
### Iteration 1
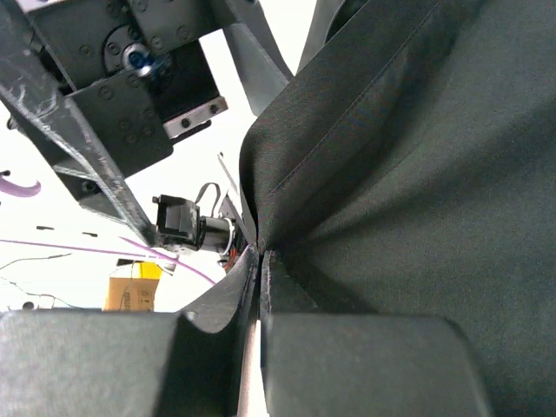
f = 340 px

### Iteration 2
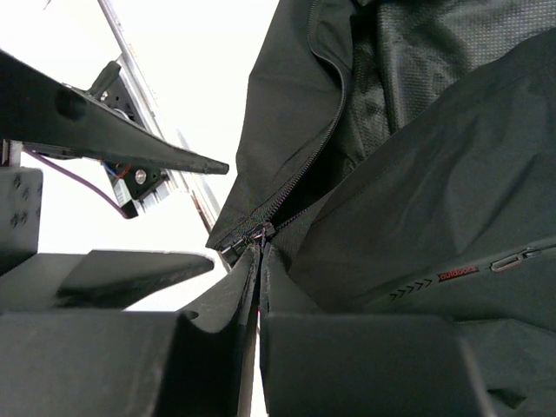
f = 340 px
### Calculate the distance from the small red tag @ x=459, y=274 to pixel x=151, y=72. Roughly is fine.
Roughly 466mm.

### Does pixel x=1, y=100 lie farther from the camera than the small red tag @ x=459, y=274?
No.

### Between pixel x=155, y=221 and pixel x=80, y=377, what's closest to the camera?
Pixel x=80, y=377.

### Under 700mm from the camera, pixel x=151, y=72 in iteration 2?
Yes.

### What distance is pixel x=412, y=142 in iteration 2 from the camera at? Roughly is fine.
Roughly 310mm.

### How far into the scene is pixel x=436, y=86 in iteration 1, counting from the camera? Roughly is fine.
Roughly 161mm.

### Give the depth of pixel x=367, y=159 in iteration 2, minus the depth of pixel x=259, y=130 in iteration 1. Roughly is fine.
180mm.

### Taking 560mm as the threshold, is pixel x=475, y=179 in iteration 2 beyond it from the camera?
No.

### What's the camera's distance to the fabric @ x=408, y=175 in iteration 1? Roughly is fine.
Roughly 154mm.

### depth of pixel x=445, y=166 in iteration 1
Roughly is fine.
Roughly 150mm.

